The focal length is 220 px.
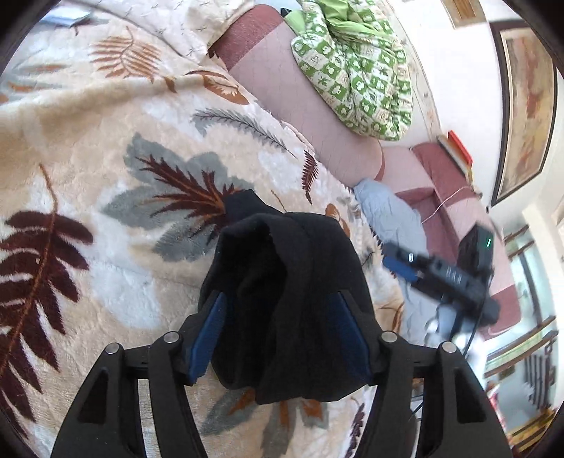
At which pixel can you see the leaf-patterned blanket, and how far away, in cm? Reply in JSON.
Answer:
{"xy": [106, 159], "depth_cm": 11.2}

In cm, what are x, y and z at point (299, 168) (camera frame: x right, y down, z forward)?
(3.7, -13.9, 42.2)

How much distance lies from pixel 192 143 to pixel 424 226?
0.956 m

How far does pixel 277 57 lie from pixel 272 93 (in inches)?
3.87

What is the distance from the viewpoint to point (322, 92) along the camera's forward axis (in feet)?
1.487

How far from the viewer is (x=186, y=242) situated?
150mm

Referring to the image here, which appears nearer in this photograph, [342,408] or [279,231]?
[279,231]

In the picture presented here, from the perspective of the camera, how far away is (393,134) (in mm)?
474

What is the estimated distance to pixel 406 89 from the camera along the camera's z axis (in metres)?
0.404

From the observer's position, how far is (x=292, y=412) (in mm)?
147

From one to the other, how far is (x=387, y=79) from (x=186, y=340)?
59.6 centimetres

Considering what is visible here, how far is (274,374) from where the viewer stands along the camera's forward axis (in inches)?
4.36

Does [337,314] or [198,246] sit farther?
[198,246]

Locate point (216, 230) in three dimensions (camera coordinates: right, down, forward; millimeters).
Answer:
(-56, -5, 182)

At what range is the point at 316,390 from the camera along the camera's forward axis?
0.121m

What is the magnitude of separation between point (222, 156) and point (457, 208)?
37.53 inches

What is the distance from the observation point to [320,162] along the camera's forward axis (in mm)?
651

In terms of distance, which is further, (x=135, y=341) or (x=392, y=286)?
(x=392, y=286)

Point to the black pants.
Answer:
(282, 299)
